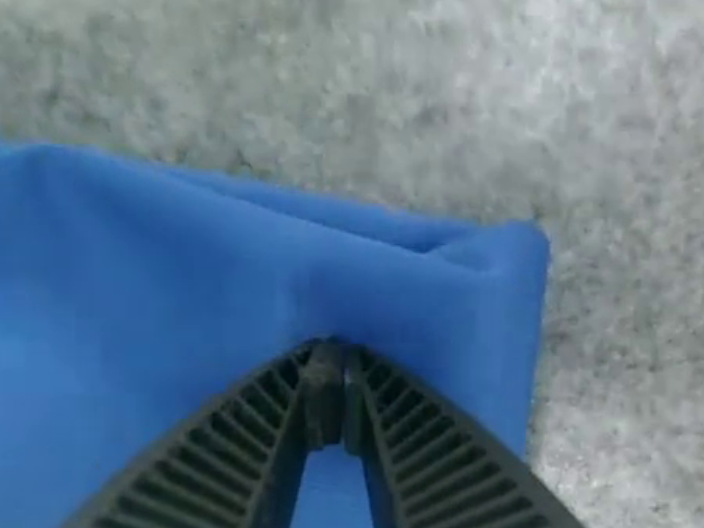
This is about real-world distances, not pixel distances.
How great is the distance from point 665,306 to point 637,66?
45 mm

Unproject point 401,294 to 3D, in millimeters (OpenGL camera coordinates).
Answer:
(8, -5, -120)

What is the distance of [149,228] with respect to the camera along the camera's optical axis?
0.127m

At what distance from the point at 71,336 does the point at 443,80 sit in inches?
3.37

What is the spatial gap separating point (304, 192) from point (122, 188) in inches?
1.30

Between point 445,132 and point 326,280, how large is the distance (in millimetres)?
38

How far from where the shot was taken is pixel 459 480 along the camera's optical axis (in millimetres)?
91

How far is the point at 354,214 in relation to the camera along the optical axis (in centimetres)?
13.5

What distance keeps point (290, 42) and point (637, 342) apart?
0.290 feet

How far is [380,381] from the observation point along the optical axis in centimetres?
11.7

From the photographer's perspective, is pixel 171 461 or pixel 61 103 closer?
pixel 171 461

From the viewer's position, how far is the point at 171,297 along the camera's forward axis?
13.1 cm

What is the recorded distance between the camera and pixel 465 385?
121 mm

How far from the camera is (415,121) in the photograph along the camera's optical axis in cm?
13.5

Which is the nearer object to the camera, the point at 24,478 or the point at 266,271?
the point at 266,271

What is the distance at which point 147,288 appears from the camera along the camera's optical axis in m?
0.131

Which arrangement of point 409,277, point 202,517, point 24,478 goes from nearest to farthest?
1. point 202,517
2. point 409,277
3. point 24,478

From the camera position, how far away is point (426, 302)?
11.8cm

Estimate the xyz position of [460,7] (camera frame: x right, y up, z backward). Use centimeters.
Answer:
(2.1, 4.9, -13.1)

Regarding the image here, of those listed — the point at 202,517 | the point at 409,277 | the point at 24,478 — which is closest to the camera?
the point at 202,517

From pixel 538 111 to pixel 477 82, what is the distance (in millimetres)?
13

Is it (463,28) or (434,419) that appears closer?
(434,419)

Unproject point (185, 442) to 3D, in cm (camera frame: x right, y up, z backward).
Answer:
(-2.2, -2.4, -9.7)
